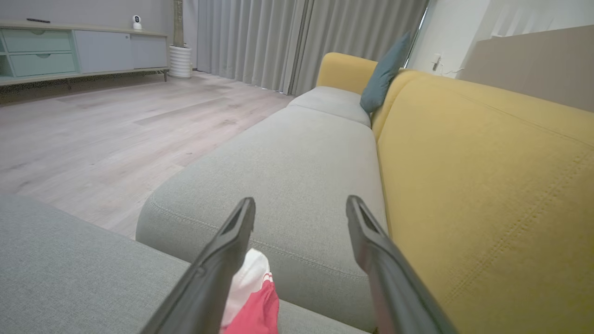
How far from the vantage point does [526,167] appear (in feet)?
0.873

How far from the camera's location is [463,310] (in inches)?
12.62

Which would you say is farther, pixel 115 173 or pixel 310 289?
pixel 115 173

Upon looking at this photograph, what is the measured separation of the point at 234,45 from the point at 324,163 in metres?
3.400

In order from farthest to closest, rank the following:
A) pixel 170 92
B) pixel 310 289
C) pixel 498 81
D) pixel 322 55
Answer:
1. pixel 322 55
2. pixel 170 92
3. pixel 498 81
4. pixel 310 289

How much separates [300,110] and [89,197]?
1.032 meters

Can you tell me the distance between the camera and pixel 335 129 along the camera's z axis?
1.049 m

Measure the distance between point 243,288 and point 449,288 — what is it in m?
0.298

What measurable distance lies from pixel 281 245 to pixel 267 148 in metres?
0.374

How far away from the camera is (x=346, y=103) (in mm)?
1682

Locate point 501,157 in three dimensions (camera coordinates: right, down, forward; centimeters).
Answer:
(27.8, -3.7, 30.2)

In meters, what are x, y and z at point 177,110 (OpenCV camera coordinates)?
(-1.002, -0.632, 1.907)

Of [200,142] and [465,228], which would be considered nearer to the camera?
[465,228]

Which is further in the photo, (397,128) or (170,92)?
(170,92)

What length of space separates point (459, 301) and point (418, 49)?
2853 millimetres

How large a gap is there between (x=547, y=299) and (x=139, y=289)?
0.509m

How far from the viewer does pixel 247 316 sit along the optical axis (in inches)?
8.92

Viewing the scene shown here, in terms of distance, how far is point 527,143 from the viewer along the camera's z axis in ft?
0.926

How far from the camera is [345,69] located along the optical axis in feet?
7.655

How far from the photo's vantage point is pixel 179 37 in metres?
2.786

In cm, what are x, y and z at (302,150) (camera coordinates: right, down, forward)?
(1.8, -11.3, 75.0)

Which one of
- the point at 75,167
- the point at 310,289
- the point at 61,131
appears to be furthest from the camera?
the point at 61,131

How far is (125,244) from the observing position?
1.156ft
